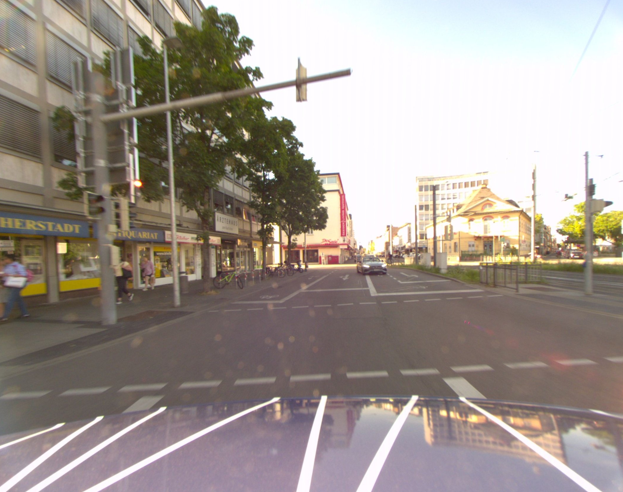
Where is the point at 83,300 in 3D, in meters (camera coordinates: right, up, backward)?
(-8.87, -2.17, -10.91)

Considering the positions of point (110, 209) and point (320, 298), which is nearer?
point (110, 209)

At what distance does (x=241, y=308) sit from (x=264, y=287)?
5742mm

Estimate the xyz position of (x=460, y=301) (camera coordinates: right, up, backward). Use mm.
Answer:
(4552, -1706, -7850)

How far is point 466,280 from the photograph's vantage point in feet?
41.5

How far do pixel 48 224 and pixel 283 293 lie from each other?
27.7ft

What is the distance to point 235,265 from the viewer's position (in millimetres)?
23817

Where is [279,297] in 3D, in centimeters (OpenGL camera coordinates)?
(-135, -225, -1170)

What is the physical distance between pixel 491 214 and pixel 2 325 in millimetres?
59375

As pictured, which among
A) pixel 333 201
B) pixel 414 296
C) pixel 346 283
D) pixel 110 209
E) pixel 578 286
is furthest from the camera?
pixel 333 201

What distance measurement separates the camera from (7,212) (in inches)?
296

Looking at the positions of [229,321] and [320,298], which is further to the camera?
[320,298]

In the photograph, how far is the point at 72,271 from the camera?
1165 centimetres

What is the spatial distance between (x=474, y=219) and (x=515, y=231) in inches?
278

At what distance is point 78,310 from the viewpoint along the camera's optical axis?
9.13 m

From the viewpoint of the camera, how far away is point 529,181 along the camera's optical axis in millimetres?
75219

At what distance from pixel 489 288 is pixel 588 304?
10.9 ft

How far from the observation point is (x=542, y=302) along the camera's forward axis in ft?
23.3

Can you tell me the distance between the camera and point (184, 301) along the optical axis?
35.2 feet

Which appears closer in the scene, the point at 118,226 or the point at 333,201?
the point at 118,226

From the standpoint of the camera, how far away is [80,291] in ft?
36.0

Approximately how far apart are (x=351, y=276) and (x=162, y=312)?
11971 mm

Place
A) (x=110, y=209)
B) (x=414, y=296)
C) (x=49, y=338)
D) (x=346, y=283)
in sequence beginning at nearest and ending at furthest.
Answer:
(x=49, y=338) < (x=110, y=209) < (x=414, y=296) < (x=346, y=283)
